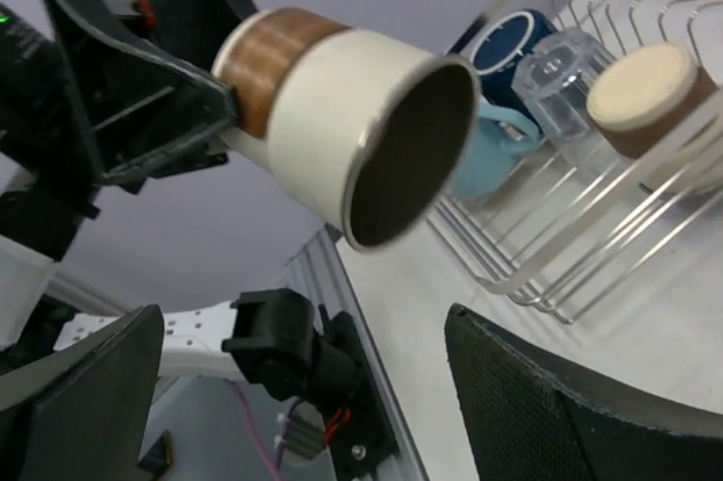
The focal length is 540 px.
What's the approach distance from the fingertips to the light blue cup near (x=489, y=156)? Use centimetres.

approximately 30.9 centimetres

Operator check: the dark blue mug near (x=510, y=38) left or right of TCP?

right

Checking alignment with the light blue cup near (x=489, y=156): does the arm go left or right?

right

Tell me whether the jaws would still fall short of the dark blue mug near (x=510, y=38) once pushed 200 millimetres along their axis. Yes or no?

yes

